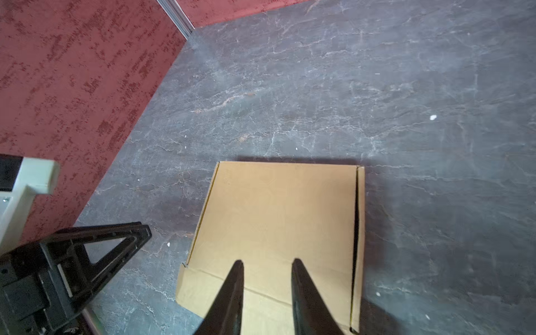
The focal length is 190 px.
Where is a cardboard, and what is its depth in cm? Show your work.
Location: (278, 214)
Edge pixels: (191, 246), (363, 252)
Apparent size = √((363 − 191)² + (252 − 246)²) = 172 px
True size ≈ 20.4 cm
Depth = focal length × true size ÷ apparent size = 190 × 20.4 ÷ 172 = 22.5 cm
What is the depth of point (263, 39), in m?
0.445
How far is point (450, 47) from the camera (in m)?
0.254
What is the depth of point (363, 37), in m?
0.323
